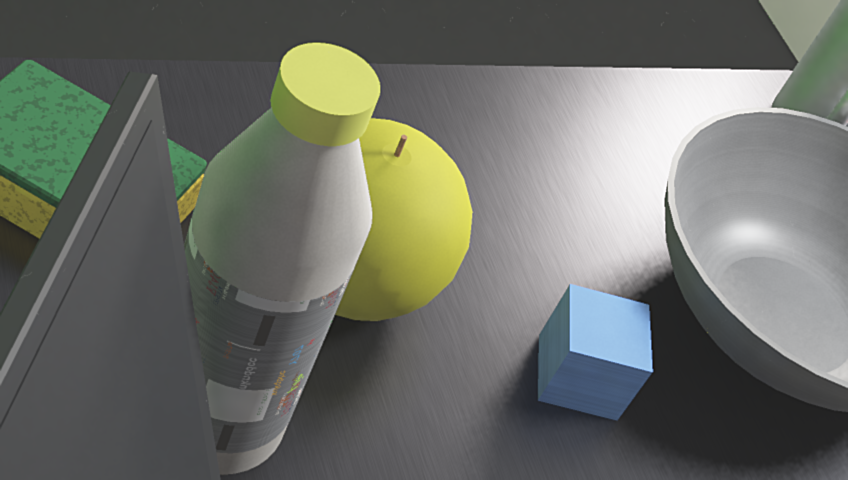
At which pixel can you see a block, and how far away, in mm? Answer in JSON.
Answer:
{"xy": [594, 352], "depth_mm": 561}

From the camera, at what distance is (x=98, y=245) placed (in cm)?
33.9

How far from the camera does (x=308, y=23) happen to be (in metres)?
2.105

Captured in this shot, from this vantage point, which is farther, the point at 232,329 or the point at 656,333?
the point at 656,333

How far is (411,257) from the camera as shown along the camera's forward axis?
533 millimetres

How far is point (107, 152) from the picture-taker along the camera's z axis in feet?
1.130

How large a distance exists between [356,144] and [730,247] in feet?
1.008

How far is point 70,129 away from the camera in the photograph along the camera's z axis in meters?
0.562

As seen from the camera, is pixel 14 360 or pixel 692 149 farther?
pixel 692 149

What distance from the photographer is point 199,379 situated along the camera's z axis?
17.73 inches

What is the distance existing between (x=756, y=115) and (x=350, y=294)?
0.794 ft

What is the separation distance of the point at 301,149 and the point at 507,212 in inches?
9.99

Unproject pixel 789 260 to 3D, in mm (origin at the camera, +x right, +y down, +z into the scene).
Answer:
(180, 10, 684)

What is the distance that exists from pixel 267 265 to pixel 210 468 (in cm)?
9.3

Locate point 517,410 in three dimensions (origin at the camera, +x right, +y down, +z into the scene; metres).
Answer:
(0.039, 0.071, 0.576)

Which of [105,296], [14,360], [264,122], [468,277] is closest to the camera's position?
[14,360]

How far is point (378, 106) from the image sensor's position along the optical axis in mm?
673

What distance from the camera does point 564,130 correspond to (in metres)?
0.704
